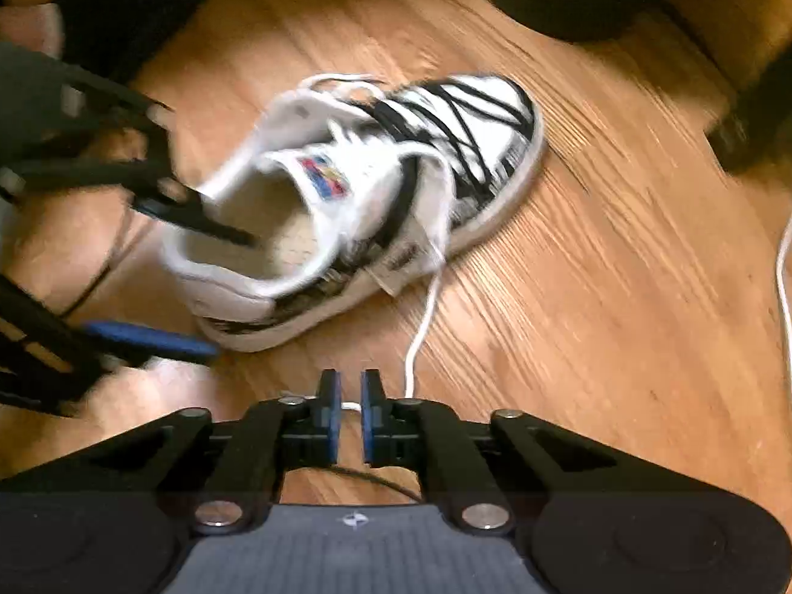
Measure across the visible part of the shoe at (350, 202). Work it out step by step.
Real size ≈ 14.7 cm
Opposite edges: (249, 136), (443, 263)
Size in the image = sqrt((443 - 249)^2 + (263 - 136)^2) = 232 px
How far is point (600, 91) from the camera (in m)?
0.357
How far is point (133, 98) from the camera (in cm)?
14.4
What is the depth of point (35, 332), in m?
0.138
